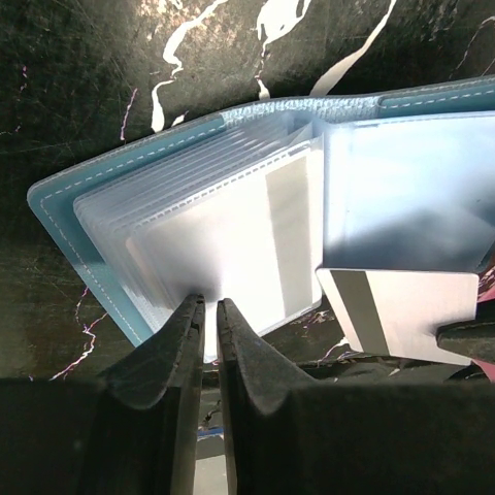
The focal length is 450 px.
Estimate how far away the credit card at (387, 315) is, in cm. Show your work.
Real size ≈ 5.2 cm
Opposite edges: (336, 313), (471, 319)
Apparent size = √((471 − 336)² + (319 − 313)²) = 135 px
Distance = focal length × real size / apparent size = 450 × 5.2 / 135 = 17.3 cm
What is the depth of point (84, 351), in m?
0.195
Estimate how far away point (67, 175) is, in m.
0.119
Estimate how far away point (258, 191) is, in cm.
12.4
